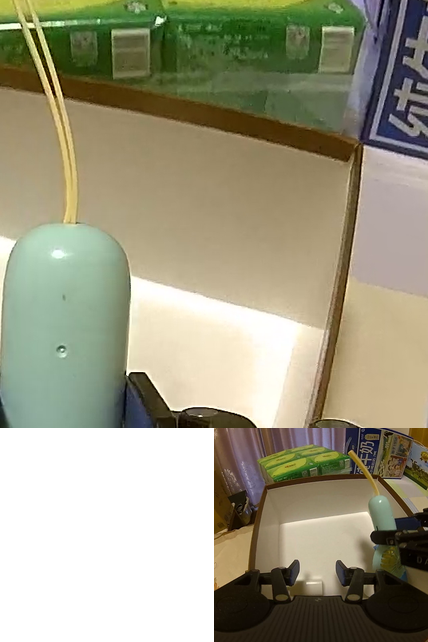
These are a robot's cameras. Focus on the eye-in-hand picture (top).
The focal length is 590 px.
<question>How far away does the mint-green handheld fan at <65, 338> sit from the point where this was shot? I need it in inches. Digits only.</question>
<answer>4.8</answer>
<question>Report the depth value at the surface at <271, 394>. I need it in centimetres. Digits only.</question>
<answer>27.5</answer>
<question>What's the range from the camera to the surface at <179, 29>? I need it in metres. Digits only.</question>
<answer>0.344</answer>
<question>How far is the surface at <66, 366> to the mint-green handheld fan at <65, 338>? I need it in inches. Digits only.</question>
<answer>0.2</answer>
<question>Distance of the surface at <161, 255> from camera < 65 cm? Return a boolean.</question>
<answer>True</answer>
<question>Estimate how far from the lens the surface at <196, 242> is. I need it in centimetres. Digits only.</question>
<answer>28.6</answer>
